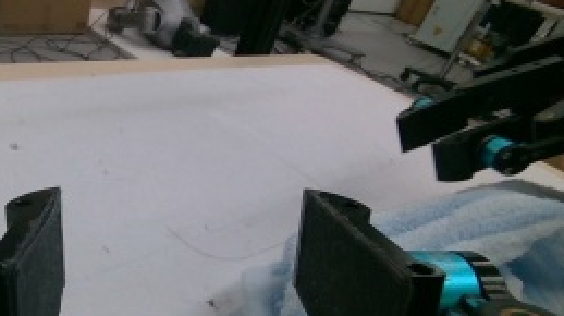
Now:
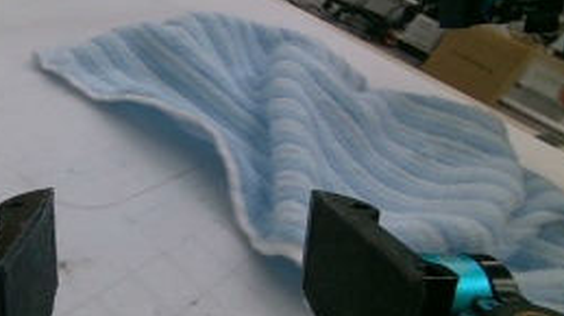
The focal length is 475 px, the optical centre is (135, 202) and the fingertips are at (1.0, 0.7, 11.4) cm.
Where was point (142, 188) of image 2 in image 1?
[268, 246]
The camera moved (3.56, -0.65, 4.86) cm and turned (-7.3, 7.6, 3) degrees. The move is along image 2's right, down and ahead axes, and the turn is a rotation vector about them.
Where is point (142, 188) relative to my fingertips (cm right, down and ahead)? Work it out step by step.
Match in image 1: (268, 246)
Lens distortion: small
With the camera's turn undone = (268, 246) rotated by (7.3, -7.6, -3) degrees = (202, 180)
Shift in x = 202 - 142 = 60 px
Pixels from centre = 202 - 135 = 67 px
Depth = (focal length × move right - pixels from centre × move ahead) / shift = (475 × 3.56 - 67 × 4.86) / 60 = (1691 - 325.62) / 60 = 1365.38 / 60 = 22.8 cm
Right of the camera = (x - centre x) × depth / focal length = (142 - 135) × 22.8 / 475 = 0.3 cm
Down from the camera = (y - centre y) × depth / focal length = (188 - 202) × 22.8 / 475 = -0.7 cm
Offset = (right, down, depth) - fingertips = (0.3, -0.7, 22.8) - (1.0, 0.7, 11.4) = (-0.7, -1.4, 11.4) cm
Between the fingers? no
